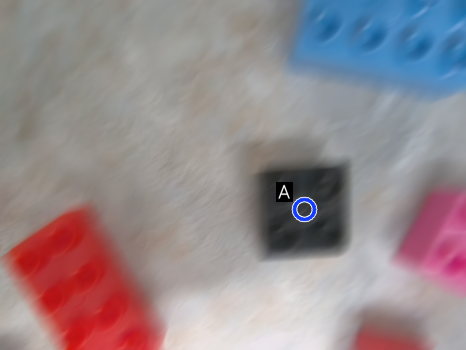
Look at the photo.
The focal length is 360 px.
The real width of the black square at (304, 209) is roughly 0.031 m.
